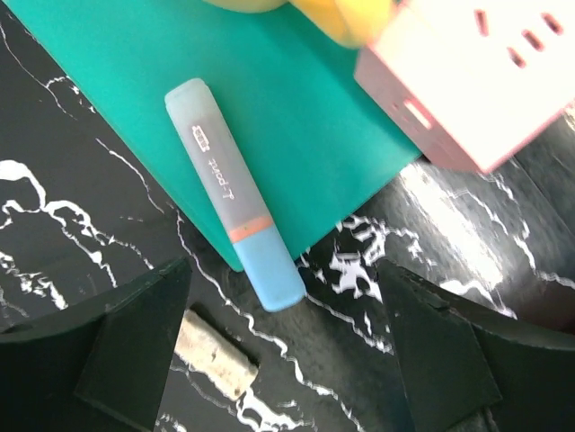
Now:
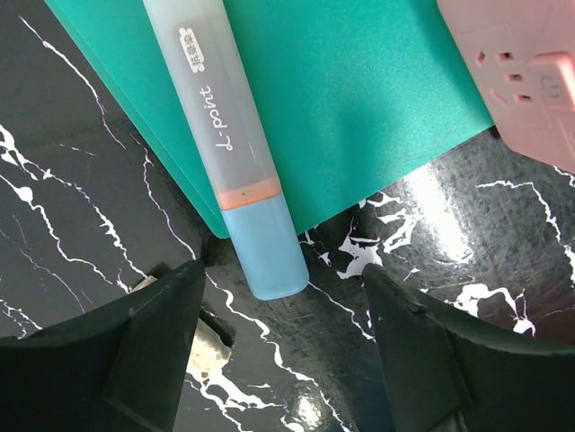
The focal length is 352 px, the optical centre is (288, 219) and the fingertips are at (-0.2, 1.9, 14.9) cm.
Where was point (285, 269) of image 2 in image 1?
[282, 280]
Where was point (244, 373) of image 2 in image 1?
[272, 393]
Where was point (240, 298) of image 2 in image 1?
[259, 321]
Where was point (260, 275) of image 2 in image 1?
[266, 289]
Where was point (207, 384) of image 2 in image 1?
[242, 408]
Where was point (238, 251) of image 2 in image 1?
[248, 274]
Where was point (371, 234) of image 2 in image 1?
[352, 251]
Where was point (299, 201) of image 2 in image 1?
[290, 231]
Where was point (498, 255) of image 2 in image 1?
[462, 253]
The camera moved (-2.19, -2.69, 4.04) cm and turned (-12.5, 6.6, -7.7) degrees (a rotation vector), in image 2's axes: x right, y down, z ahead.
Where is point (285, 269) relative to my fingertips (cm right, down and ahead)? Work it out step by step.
Match in image 1: (282, 280)
Lens distortion: small
With the camera's turn undone = (282, 280) rotated by (12.5, -6.6, 7.7) degrees = (239, 199)
Disparity in y = 199 - 269 = -70 px
Pixels from centre = 199 - 219 = -20 px
Depth = (focal length * move down - pixels from centre * move ahead) / disparity = (352 * (-2.69) - (-20) * 4.04) / (-70) = (-946.88 - (-80.8)) / (-70) = -866.08 / (-70) = 12.4 cm
Right of the camera = (x - centre x) * depth / focal length = (285 - 288) * 12.4 / 352 = -0.1 cm
Down from the camera = (y - centre y) * depth / focal length = (269 - 219) * 12.4 / 352 = 1.8 cm
Offset = (right, down, depth) - fingertips = (-0.1, 1.8, 12.4) - (-0.2, 1.9, 14.9) = (0.1, -0.1, -2.5) cm
Between the fingers? no
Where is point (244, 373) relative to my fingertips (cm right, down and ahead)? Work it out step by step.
Match in image 1: (272, 393)
Lens distortion: small
With the camera's turn undone = (272, 393) rotated by (12.5, -6.6, 7.7) degrees = (217, 301)
Disparity in y = 301 - 373 = -72 px
Pixels from centre = 301 - 219 = 82 px
Depth = (focal length * move down - pixels from centre * move ahead) / disparity = (352 * (-2.69) - 82 * 4.04) / (-72) = (-946.88 - 331.28) / (-72) = -1278.16 / (-72) = 17.8 cm
Right of the camera = (x - centre x) * depth / focal length = (244 - 288) * 17.8 / 352 = -2.2 cm
Down from the camera = (y - centre y) * depth / focal length = (373 - 219) * 17.8 / 352 = 7.8 cm
Offset = (right, down, depth) - fingertips = (-2.2, 7.8, 17.8) - (-0.2, 1.9, 14.9) = (-2.0, 5.9, 2.9) cm
Between the fingers? no
